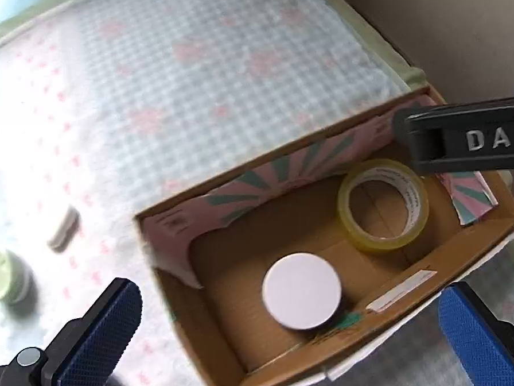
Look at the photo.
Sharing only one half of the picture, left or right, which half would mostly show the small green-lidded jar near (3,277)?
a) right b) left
b
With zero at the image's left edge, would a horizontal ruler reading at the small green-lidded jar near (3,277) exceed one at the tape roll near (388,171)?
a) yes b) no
b
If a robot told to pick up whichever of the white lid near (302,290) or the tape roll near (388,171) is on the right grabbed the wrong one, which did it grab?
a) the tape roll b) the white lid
b
